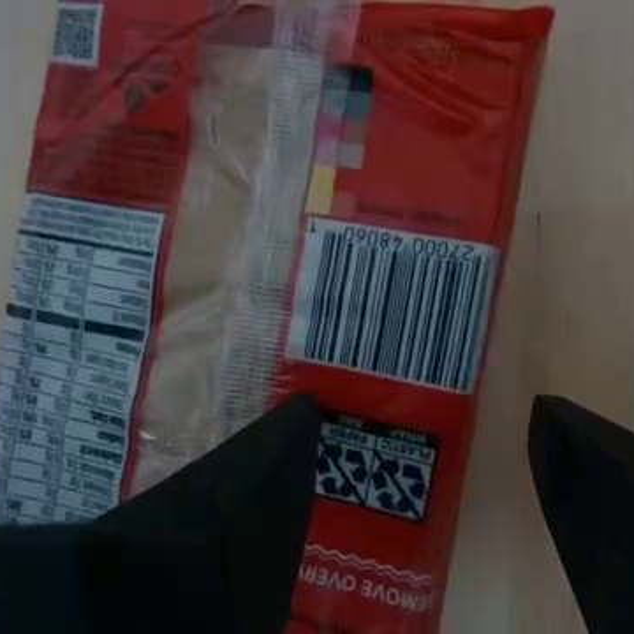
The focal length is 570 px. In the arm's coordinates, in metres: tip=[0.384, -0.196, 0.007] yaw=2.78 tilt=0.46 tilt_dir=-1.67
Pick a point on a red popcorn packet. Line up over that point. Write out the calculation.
Red popcorn packet: pixel (393, 317)
Where the gripper would land: (432, 422)
Error right in the image ≈ -0.006 m
Error up in the image ≈ 0.020 m
Image right, in the arm's axes = (cos(yaw), sin(yaw)) = (cos(2.78), sin(2.78)) = (-0.935, 0.354)
Image up, in the arm's axes = (-sin(yaw), cos(yaw)) = (-0.354, -0.935)
Move = error right × image right + error up × image up = -0.006 × (-0.935, 0.354) + 0.020 × (-0.354, -0.935) = (-0.001, -0.021) m
Target = tip + move = (0.384, -0.196) + (-0.001, -0.021) = (0.383, -0.217) m
Distance to move = √((-0.001)² + (-0.021)²) = 0.021 m
Lined up already (within 0.02 m)? 0.021 ≥ 0.02, so no
